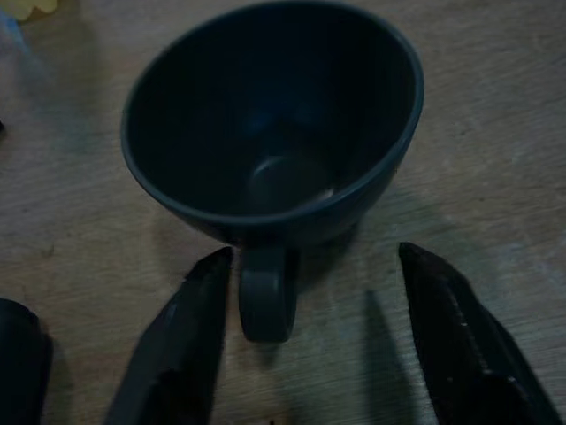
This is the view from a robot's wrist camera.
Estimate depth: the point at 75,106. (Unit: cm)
24.1 cm
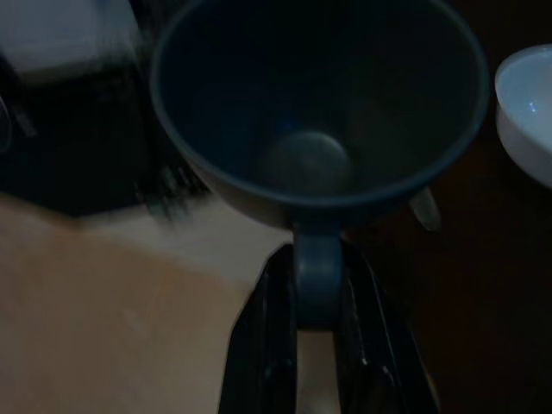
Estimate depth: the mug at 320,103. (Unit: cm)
15.1 cm
